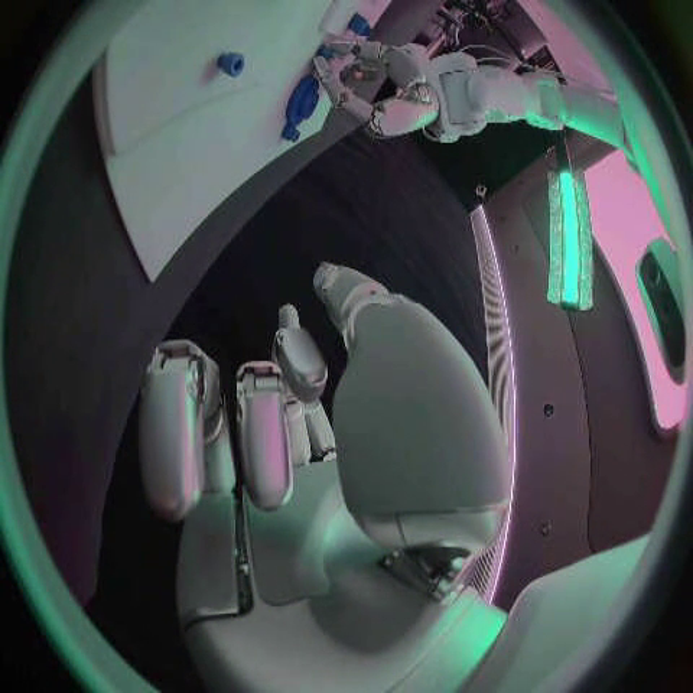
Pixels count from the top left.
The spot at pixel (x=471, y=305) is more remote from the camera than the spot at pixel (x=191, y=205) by 145.2 cm.
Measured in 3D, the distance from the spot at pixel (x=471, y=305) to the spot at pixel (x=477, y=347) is 32.4 cm.
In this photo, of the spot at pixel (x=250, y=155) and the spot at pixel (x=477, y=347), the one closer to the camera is the spot at pixel (x=250, y=155).
